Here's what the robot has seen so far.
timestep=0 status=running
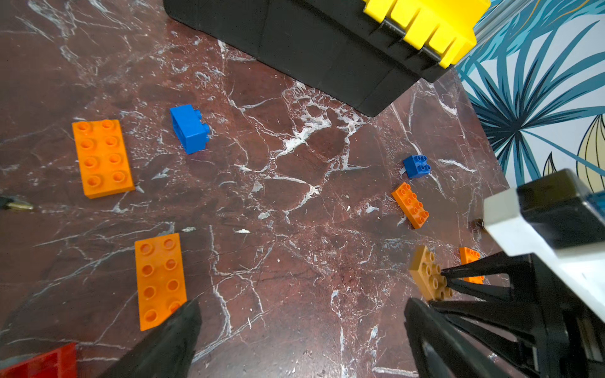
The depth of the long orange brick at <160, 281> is 17.1 cm.
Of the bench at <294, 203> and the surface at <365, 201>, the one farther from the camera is the surface at <365, 201>.
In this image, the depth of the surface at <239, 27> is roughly 26.4 cm.
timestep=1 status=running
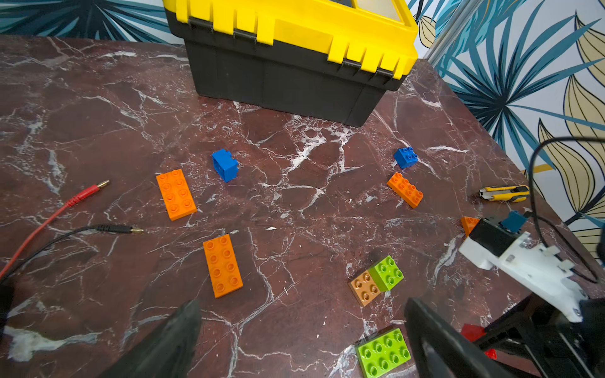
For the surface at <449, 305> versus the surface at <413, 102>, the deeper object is the surface at <413, 102>.
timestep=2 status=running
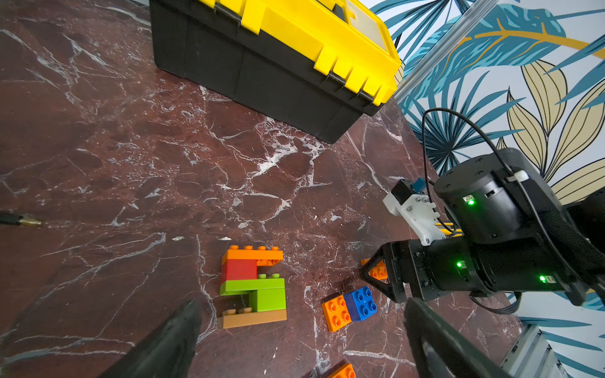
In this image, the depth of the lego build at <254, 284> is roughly 22.1 cm.
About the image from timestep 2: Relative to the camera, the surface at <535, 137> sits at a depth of 51.0 cm.
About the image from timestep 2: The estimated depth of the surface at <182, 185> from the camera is 26.2 cm.
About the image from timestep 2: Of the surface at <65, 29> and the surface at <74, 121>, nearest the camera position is the surface at <74, 121>.
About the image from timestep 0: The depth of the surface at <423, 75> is 26.9 cm.
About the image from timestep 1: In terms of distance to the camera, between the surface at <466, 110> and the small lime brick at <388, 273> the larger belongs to the surface at <466, 110>.
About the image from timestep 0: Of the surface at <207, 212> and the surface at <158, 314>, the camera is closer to the surface at <158, 314>.
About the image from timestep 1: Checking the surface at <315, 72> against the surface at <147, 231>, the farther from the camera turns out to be the surface at <315, 72>.
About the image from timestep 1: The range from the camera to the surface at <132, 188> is 28.1 cm.
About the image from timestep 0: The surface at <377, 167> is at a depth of 33.8 cm.
